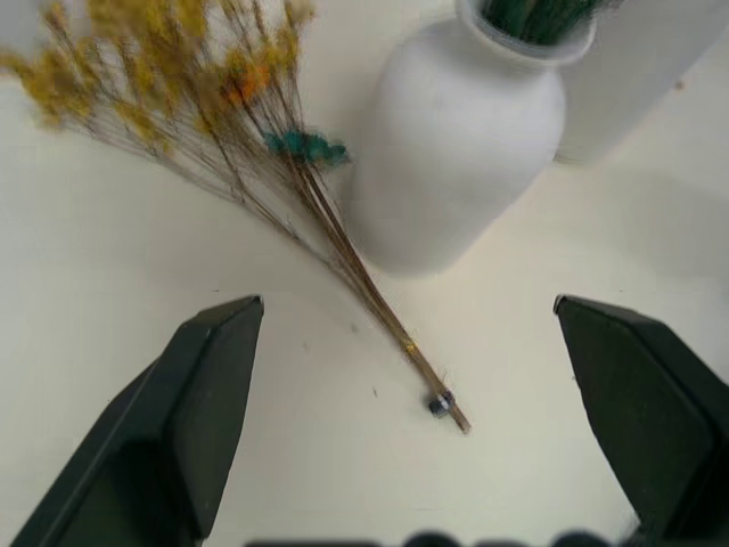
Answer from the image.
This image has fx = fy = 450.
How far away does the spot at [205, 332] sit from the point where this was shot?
It's 0.076 m away.
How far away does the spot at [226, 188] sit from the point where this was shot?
It's 0.246 m away.
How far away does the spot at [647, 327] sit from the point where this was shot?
It's 0.078 m away.
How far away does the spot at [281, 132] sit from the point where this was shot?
It's 0.257 m away.
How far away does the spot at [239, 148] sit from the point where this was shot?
It's 0.250 m away.
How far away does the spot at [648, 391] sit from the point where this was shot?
It's 0.071 m away.
